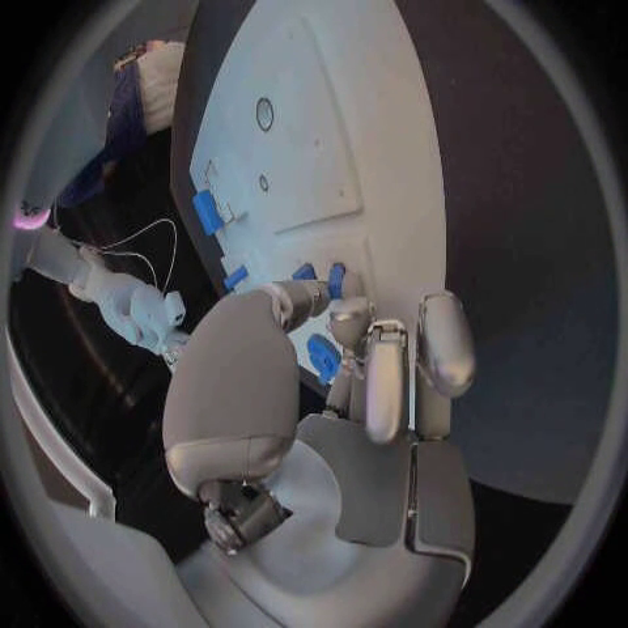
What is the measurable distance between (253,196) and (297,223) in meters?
0.065

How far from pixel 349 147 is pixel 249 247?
7.47 inches

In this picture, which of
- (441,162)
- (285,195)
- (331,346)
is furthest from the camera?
(331,346)

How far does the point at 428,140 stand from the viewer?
62mm

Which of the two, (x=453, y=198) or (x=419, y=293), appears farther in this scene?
(x=419, y=293)

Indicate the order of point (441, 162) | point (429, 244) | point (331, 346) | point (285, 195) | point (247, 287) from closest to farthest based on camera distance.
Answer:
point (441, 162), point (429, 244), point (285, 195), point (331, 346), point (247, 287)

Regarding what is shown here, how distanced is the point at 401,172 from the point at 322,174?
0.165 feet

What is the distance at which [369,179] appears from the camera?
3.67 inches

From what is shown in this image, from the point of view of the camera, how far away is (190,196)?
340 millimetres

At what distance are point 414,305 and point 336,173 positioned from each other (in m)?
0.090

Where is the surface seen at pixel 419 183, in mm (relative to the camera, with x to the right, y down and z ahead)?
(56, -57, 77)

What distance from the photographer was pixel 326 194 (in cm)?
11.0

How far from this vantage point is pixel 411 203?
0.281 feet

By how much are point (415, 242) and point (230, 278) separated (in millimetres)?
246

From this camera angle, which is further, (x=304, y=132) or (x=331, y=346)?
(x=331, y=346)

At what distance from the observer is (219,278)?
500 millimetres

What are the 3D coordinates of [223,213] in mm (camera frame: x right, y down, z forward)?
(-124, -106, 200)

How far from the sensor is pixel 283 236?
17.5cm

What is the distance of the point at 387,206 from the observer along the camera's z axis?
9.5cm

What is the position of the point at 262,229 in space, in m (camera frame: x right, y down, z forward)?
(-0.064, -0.079, 0.193)

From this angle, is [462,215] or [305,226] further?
[305,226]

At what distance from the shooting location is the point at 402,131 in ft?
0.222

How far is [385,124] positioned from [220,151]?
0.191 metres
